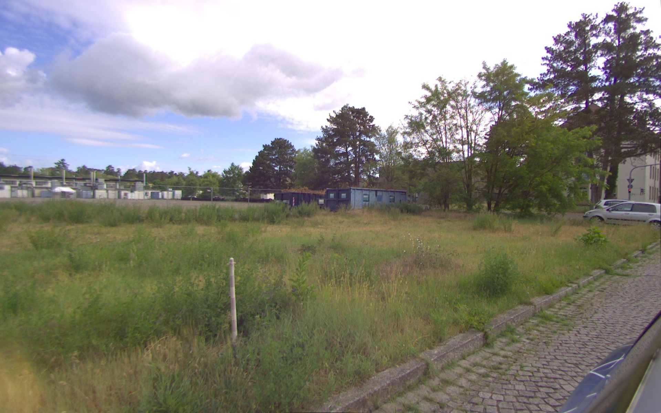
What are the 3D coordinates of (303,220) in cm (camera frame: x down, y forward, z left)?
(75, 1477, 100)

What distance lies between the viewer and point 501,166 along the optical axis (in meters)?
23.2

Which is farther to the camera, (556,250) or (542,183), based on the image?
(542,183)

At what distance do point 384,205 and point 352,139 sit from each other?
4113 centimetres

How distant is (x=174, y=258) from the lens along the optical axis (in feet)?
22.0

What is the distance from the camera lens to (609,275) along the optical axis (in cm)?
700

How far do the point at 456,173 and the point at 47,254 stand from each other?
895 inches

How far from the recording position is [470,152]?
24509mm

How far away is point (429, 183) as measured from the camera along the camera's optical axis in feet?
77.1

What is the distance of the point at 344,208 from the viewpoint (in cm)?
2041

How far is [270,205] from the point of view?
51.1 ft

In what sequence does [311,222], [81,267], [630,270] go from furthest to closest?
[311,222]
[630,270]
[81,267]

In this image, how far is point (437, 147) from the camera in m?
22.3

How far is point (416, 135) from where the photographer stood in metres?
24.8

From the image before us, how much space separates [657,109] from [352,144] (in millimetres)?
40201

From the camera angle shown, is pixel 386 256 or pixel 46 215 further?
pixel 46 215

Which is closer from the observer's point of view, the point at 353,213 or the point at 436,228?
the point at 436,228

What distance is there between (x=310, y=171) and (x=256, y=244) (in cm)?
7099

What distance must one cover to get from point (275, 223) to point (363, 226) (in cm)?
395

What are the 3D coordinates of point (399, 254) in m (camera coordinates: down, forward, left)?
(1.01, 6.96, -1.50)

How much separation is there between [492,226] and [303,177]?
6393 centimetres

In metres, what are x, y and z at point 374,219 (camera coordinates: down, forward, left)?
(0.89, 18.36, -2.61)

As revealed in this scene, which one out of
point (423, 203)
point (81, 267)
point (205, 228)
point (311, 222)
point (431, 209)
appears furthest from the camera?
point (423, 203)
